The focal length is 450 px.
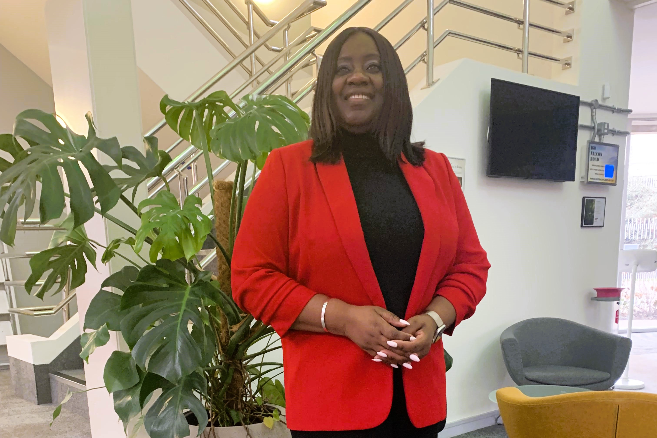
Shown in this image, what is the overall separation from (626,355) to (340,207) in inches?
112

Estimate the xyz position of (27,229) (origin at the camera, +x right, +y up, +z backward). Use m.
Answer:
(-1.55, -0.05, -2.31)

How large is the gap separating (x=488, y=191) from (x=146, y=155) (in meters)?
2.33

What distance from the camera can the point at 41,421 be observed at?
2.71 metres

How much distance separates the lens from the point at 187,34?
363cm

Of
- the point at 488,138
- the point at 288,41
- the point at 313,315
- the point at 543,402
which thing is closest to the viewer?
the point at 313,315

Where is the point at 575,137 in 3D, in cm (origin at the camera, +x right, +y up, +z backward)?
(186, 61, -338)

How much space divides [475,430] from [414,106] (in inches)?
83.9

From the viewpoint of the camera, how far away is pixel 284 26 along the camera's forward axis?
291 cm

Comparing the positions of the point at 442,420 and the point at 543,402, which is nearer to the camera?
the point at 442,420

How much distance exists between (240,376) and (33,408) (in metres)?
2.26

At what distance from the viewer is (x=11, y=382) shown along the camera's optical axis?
348cm

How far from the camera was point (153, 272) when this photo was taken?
1.33 m

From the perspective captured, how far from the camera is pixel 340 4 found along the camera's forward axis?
5.34 meters

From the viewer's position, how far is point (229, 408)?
4.99ft

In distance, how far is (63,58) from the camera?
1816mm

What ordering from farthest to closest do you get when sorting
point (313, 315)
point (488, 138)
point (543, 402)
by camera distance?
point (488, 138)
point (543, 402)
point (313, 315)

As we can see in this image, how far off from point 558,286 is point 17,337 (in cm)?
404

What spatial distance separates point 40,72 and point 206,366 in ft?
14.5

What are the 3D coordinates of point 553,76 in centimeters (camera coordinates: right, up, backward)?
(186, 118, -371)

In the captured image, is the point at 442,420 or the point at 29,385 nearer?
the point at 442,420

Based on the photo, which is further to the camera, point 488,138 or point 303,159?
point 488,138

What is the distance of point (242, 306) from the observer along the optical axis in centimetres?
100
